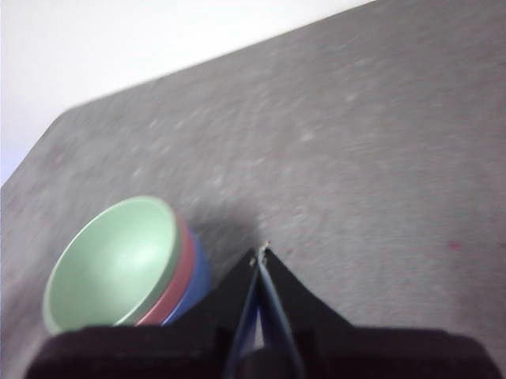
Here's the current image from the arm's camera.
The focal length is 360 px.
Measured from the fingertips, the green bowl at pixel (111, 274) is 0.31 m away.
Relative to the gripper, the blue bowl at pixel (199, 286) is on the left.
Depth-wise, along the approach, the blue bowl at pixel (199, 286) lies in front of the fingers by 0.16 m.
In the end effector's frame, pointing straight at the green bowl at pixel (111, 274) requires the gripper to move down.
